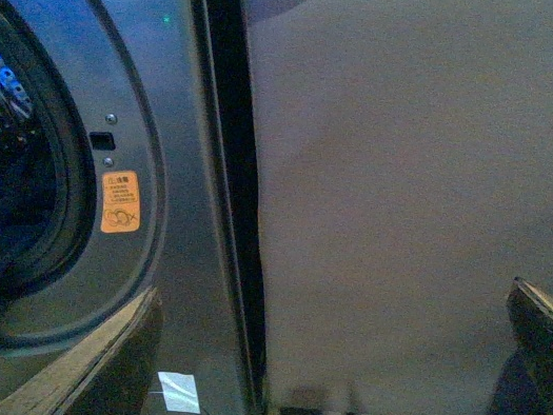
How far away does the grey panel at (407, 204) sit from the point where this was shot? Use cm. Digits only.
34.9
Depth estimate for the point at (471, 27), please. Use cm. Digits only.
27.2
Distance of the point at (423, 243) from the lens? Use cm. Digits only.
36.7
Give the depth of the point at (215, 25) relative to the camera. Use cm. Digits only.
30.7
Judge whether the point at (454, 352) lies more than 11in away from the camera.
Yes.
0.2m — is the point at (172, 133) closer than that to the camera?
No.
